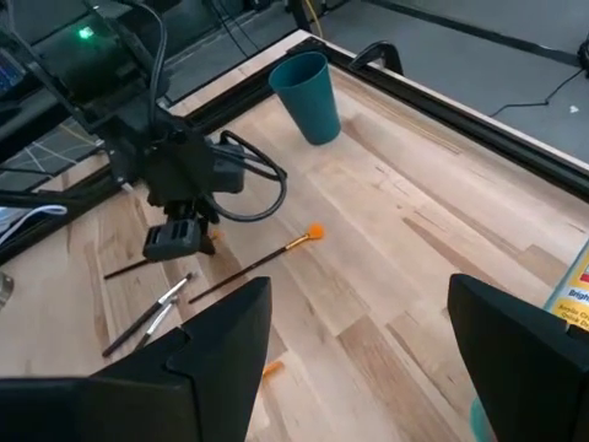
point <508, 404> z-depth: 2.9 inches
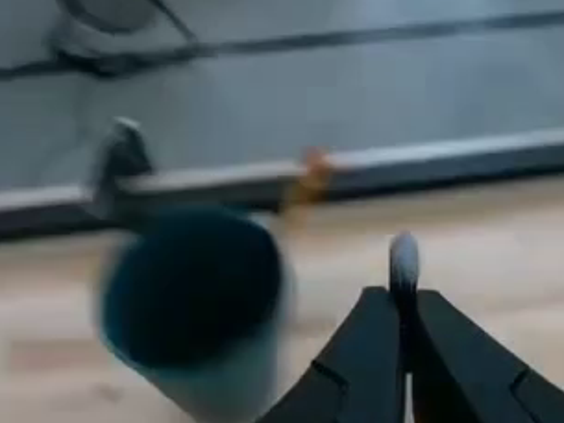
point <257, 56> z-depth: 74.9 inches
